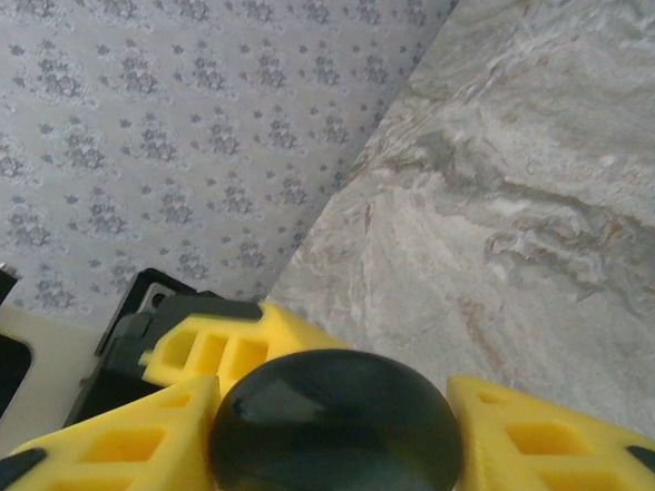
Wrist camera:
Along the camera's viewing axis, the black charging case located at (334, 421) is 7.0 centimeters out.
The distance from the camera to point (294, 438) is 7.0 centimeters.
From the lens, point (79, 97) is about 51.7 centimeters away.
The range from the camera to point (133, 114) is 54.6 centimeters.
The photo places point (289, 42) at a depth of 60.9 centimeters.
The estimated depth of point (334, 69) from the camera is 64.7 centimeters.
